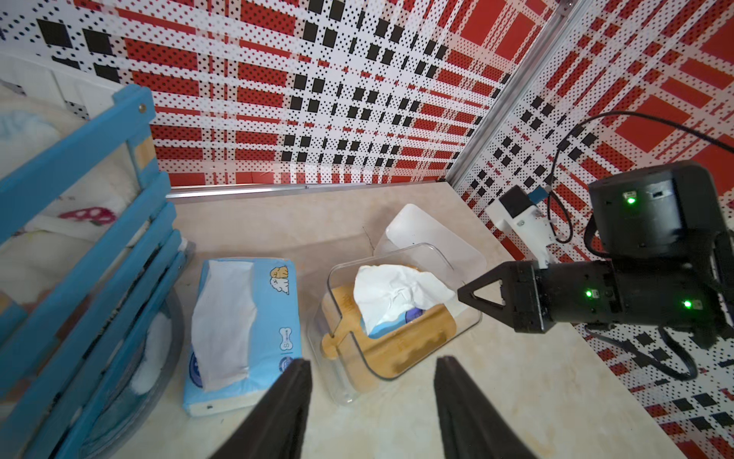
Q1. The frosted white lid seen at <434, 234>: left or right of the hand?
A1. Right

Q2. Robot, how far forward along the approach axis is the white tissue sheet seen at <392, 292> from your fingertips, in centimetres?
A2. Roughly 17.1 centimetres

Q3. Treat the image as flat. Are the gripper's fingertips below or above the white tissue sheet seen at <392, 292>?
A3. Below

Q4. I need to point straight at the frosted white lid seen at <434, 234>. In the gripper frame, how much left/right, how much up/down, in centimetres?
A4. 12.6 centimetres right, then 15.6 centimetres down

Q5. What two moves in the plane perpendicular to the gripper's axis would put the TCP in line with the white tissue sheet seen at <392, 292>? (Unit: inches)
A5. 0.9 inches right, then 4.3 inches down

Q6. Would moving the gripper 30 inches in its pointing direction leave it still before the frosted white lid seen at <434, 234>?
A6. No

